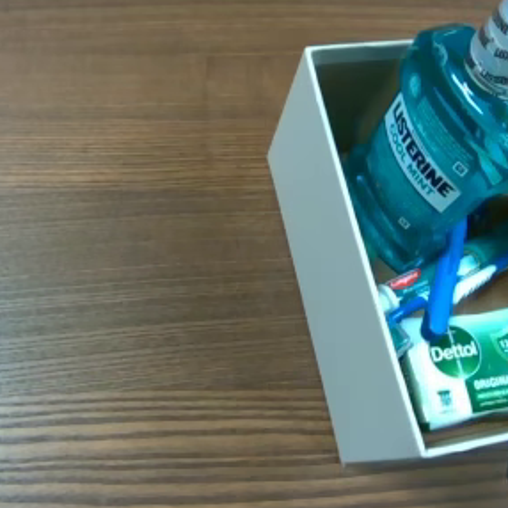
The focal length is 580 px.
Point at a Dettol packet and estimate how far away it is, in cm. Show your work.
Position in the image: (491, 370)
Edges: (478, 316), (494, 412)
Size in pixels = sqrt((494 - 478)**2 + (412 - 316)**2) = 97 px
True size ~ 4.9 cm
Depth = focal length * true size / size in pixels = 580 * 4.9 / 97 = 29.3 cm
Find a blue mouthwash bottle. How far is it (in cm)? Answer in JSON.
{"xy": [455, 144], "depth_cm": 23.7}
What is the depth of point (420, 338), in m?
0.299
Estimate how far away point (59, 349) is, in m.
0.301
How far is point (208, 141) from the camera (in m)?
0.362
